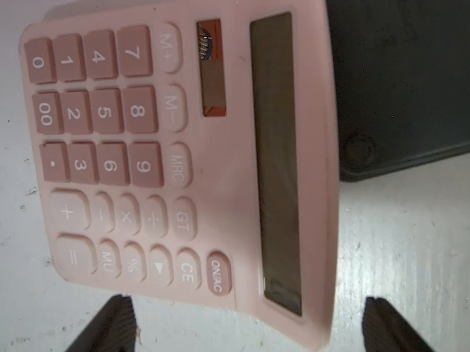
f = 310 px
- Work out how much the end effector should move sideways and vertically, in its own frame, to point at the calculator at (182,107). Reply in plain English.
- It's 0.030 m left and 0.047 m up.
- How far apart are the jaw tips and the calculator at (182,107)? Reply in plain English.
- The calculator is 0.072 m away.
